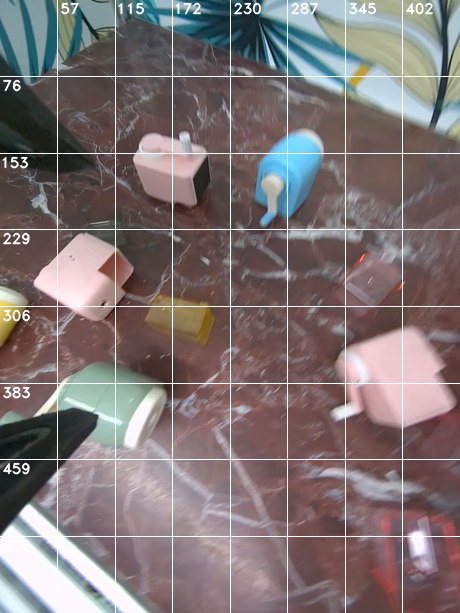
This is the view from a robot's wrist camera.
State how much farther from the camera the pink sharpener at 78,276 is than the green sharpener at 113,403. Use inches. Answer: By about 2.5 inches.
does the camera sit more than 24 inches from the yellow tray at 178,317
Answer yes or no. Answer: no
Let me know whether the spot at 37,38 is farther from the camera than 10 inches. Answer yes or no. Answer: yes
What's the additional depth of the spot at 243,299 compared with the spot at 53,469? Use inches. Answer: 9.8 inches, approximately.
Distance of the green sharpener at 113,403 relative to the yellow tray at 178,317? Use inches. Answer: My estimate is 3.8 inches.
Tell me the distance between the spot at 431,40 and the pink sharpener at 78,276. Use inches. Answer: It's about 22.7 inches.
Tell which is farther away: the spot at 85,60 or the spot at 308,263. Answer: The spot at 85,60 is farther.
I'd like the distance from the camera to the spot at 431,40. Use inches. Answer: Roughly 14.2 inches from the viewpoint.
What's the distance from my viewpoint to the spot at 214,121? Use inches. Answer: I'd estimate 16.6 inches.
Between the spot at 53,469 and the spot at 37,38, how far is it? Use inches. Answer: It comes to 30.1 inches.
